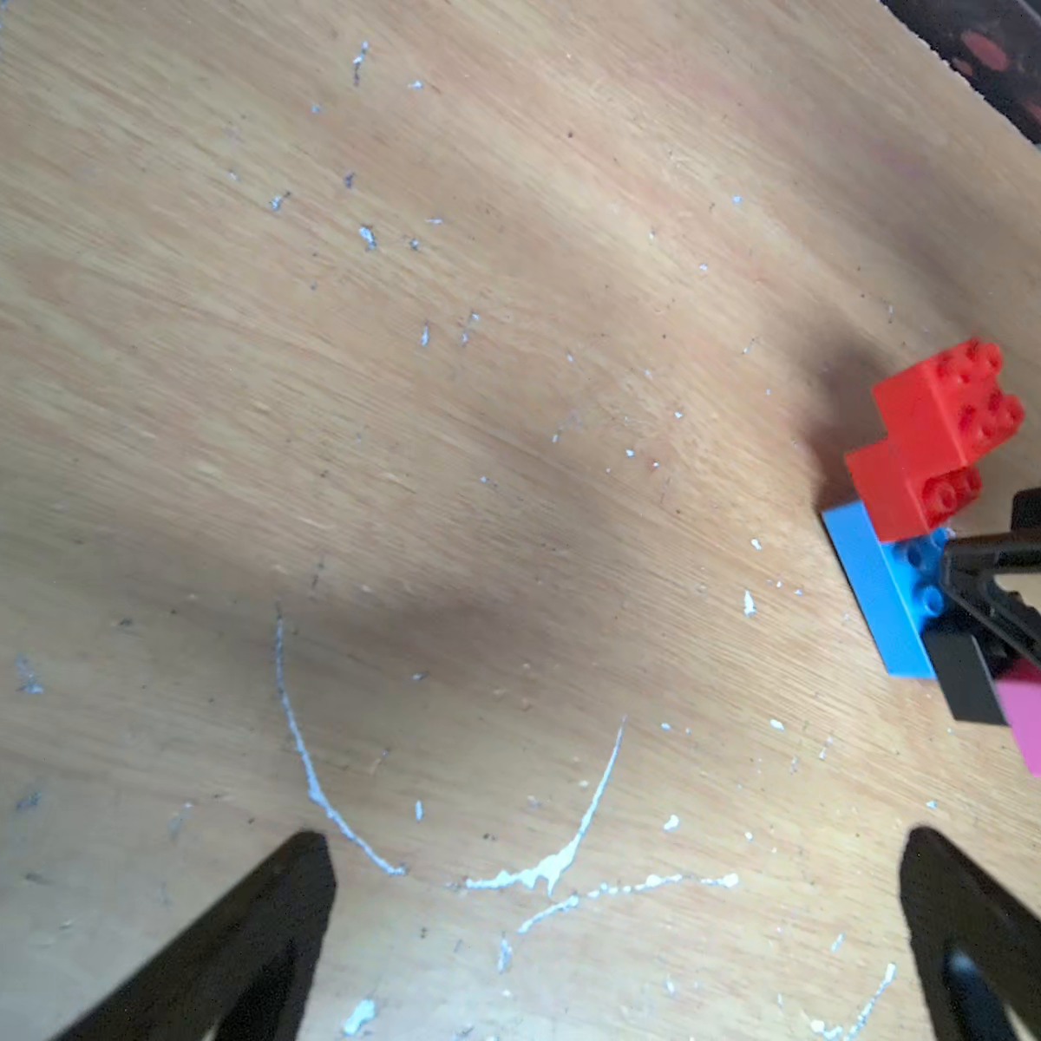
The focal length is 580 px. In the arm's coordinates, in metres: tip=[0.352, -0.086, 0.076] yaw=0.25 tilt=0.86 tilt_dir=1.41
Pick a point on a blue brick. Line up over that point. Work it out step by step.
Blue brick: at (892, 569)
Going straight down, the gripper lands at: (490, 801)
Offset right in the picture ≈ 0.134 m
Offset up in the picture ≈ 0.067 m
Picture right, in the arm's axes = (cos(yaw), sin(yaw)) = (cos(0.25), sin(0.25)) = (0.969, 0.247)
Picture up, in the arm's axes = (-sin(yaw), cos(yaw)) = (-0.247, 0.969)
Move = offset right × picture right + offset up × picture up = 0.134 × (0.969, 0.247) + 0.067 × (-0.247, 0.969) = (0.113, 0.098) m
Target = tip + move = (0.352, -0.086) + (0.113, 0.098) = (0.465, 0.012) m
Distance to move = √(0.113² + 0.098²) = 0.150 m
Lined up to begin with (within 0.02 m)? 0.150 ≥ 0.02, so no
